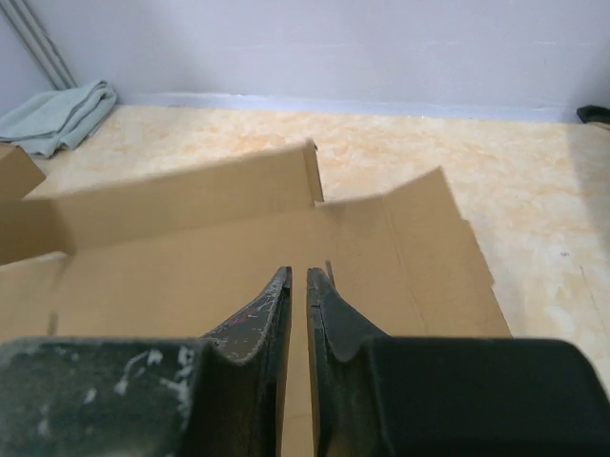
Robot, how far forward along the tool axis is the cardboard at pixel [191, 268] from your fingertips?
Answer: 12.7 cm
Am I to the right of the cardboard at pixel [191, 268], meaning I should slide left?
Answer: yes
